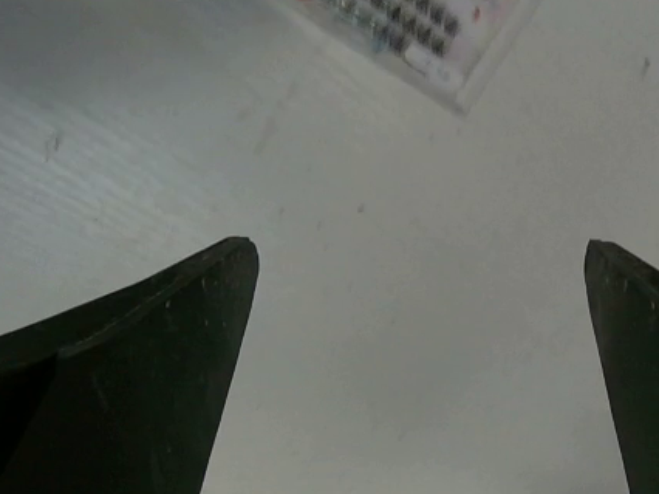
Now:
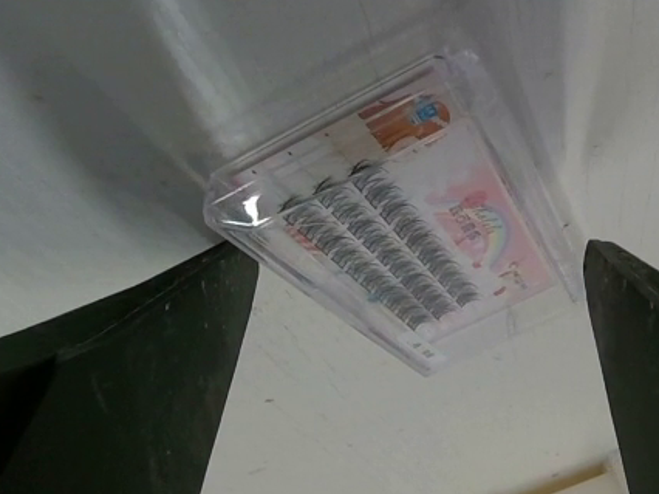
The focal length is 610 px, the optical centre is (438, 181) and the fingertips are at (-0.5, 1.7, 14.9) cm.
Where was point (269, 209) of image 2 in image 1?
out of view
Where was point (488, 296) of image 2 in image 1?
[470, 22]
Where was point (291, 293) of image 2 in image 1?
[312, 54]
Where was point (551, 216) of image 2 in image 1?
out of view
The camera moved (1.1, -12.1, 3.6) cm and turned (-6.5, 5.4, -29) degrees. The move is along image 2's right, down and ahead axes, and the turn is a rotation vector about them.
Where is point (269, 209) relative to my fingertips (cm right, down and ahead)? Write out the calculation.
In image 1: out of view, so can't triangulate
Depth ≈ 14.1 cm
Right of the camera = (x − centre x) × depth / focal length = (269 − 438) × 14.1 / 610 = -3.9 cm
Down from the camera = (y − centre y) × depth / focal length = (209 − 181) × 14.1 / 610 = 0.6 cm
From the fingertips = (right, down, depth) − fingertips = (-3.9, 0.6, 14.1) − (-0.5, 1.7, 14.9) = (-3.4, -1.1, -0.8) cm
Between the fingers? maybe
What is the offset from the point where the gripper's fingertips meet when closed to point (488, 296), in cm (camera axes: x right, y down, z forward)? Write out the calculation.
In image 1: (470, 22)
Lens distortion: small
Corrected for the turn = (470, 22) rotated by (6.5, -5.4, 29) degrees = (508, -28)
Disparity in y = -28 − 296 = -324 px
Pixels from centre = -28 − 181 = -209 px
Depth = (focal length × move down − pixels from centre × move ahead) / disparity = (610 × (-12.1) − (-209) × 3.6) / (-324) = (-7381 − (-752.4)) / (-324) = -6628.6 / (-324) = 20.5 cm
Right of the camera = (x − centre x) × depth / focal length = (488 − 438) × 20.5 / 610 = 1.7 cm
Down from the camera = (y − centre y) × depth / focal length = (296 − 181) × 20.5 / 610 = 3.9 cm
From the fingertips = (right, down, depth) − fingertips = (1.7, 3.9, 20.5) − (-0.5, 1.7, 14.9) = (2.2, 2.2, 5.6) cm
Between the fingers? no
